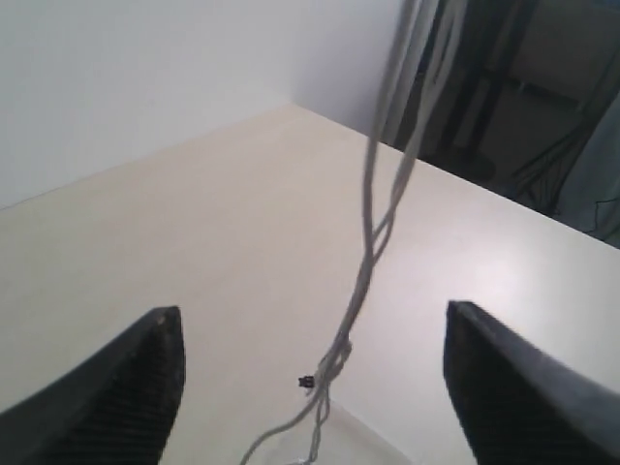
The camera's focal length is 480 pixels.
In this photo, of pixel x=413, y=431 and pixel x=30, y=172, the more distant one is pixel x=30, y=172.
Checking pixel x=94, y=342 against pixel x=180, y=46, the farther from the camera turns out to be pixel x=180, y=46.
Pixel x=615, y=308 has a depth from the camera of 23 inches.
